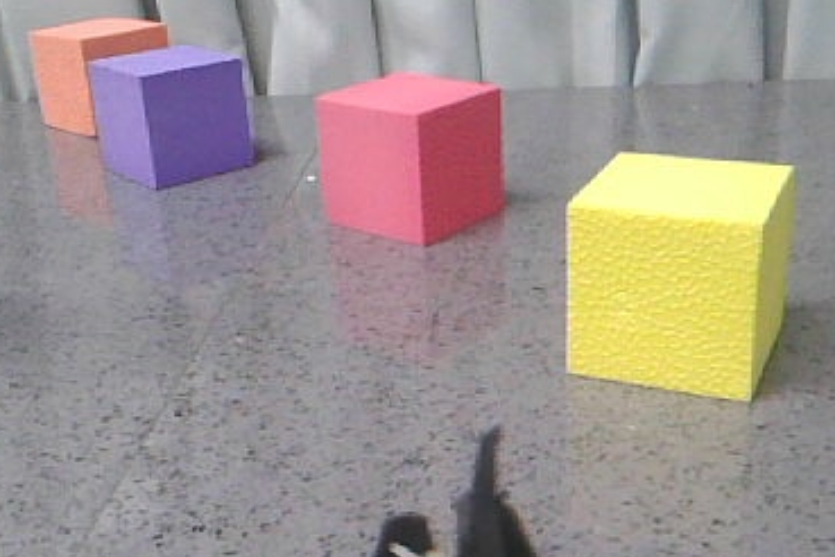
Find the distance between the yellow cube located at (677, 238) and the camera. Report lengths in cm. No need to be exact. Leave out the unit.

34

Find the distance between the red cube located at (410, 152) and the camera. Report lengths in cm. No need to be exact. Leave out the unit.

47

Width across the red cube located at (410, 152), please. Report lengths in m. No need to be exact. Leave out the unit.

0.08

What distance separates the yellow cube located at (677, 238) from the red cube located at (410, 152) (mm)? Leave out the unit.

167

